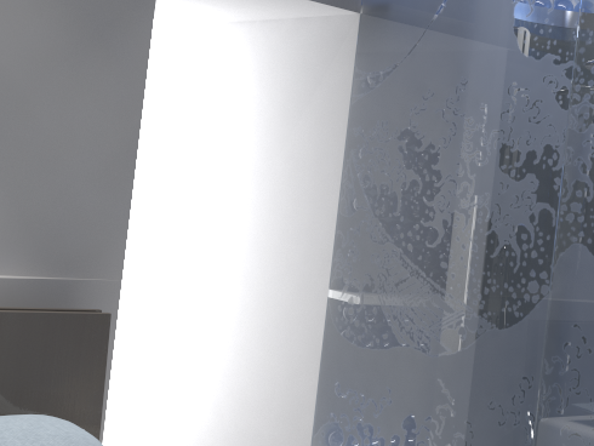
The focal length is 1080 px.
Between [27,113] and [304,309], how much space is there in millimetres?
1533

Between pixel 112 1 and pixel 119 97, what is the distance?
0.32 m

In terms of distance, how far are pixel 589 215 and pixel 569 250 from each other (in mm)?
130

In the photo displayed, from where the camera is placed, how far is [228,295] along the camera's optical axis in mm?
4792

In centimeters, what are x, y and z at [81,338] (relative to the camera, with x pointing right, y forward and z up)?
(-67, 335, -36)

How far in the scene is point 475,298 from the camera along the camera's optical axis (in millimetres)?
3733

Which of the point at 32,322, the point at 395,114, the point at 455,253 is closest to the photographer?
the point at 32,322

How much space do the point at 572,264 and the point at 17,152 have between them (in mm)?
1770

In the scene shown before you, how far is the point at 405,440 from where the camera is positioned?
3936 millimetres

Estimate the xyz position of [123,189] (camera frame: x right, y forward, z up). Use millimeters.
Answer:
(-593, 3639, 112)

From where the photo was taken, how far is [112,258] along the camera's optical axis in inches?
143

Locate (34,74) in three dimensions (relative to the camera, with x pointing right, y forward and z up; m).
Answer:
(-0.84, 3.37, 0.47)

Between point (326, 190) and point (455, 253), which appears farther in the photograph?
point (326, 190)

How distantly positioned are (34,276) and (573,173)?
1740mm

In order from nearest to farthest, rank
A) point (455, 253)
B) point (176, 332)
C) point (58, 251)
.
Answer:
point (58, 251) < point (455, 253) < point (176, 332)

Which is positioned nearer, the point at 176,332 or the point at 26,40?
the point at 26,40

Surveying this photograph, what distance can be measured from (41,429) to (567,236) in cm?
170

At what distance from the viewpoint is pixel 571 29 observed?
11.5 feet

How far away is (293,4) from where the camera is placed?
421 cm

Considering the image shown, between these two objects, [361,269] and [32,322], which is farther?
[361,269]

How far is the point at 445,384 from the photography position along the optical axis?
3813 mm

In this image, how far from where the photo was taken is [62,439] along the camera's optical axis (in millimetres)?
2855

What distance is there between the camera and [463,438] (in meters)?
3.74
